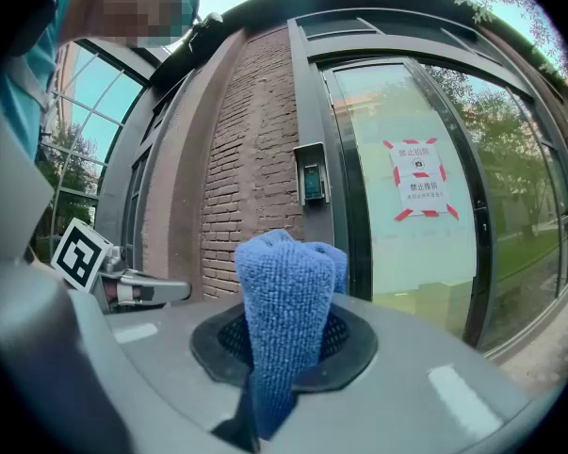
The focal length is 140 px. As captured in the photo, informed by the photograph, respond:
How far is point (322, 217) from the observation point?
57.5 centimetres

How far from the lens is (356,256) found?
66.2 centimetres

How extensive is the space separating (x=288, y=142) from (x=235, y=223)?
61.0 cm

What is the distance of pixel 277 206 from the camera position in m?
0.79

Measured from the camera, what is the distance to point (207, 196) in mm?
1008

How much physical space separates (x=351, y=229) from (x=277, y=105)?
103.0 centimetres

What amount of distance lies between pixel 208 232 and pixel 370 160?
1145 millimetres

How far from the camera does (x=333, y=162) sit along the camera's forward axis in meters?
0.71

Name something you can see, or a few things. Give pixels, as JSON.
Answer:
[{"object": "blue cloth", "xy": [284, 301]}]

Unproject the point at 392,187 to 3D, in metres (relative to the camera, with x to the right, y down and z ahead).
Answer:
(0.562, -0.197, 0.615)

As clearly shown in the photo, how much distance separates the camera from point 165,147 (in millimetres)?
1019

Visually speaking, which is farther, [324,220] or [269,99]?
[269,99]

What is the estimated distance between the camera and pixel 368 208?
660 millimetres

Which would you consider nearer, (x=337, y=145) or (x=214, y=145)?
(x=337, y=145)

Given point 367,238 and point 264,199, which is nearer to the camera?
point 367,238

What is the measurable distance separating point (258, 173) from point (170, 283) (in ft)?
2.64

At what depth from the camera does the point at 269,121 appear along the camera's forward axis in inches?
34.47

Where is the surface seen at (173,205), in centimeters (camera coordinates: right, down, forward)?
(-77.0, -13.9, 84.8)
